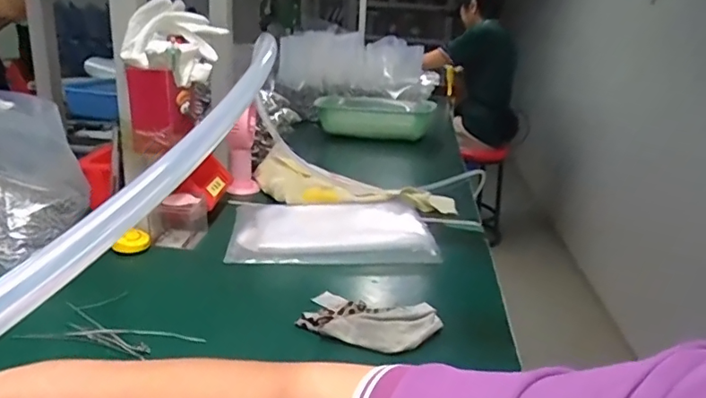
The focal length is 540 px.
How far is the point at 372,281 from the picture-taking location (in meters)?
0.631

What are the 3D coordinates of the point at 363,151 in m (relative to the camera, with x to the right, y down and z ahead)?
(0.026, -0.119, 1.330)

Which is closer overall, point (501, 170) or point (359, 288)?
point (359, 288)

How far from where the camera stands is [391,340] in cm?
49.2

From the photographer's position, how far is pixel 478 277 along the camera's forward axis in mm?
665

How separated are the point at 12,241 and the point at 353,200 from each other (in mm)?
427

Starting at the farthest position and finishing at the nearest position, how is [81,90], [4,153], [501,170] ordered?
[501,170] → [81,90] → [4,153]

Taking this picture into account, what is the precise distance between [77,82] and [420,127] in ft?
2.809

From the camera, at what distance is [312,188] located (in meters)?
0.773

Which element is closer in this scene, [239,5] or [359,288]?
[359,288]

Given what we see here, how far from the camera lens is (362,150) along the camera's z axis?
4.354 ft

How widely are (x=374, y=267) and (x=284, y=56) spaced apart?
116.4 cm

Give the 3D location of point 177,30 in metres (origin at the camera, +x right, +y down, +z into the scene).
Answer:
(-0.204, -0.196, 0.624)

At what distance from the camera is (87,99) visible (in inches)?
52.39

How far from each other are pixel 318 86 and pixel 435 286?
3.628 ft

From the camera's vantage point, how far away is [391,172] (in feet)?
4.420

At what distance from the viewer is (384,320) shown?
50.6 centimetres

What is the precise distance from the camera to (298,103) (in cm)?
145.2

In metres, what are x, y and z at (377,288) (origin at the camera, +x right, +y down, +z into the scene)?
(0.029, 0.105, 0.633)

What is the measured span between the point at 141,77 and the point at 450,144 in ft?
2.771

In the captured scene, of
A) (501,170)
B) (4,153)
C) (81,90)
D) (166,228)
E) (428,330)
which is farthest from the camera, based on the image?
(501,170)

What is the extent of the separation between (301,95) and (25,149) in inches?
36.17

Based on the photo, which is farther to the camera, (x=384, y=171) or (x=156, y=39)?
(x=384, y=171)
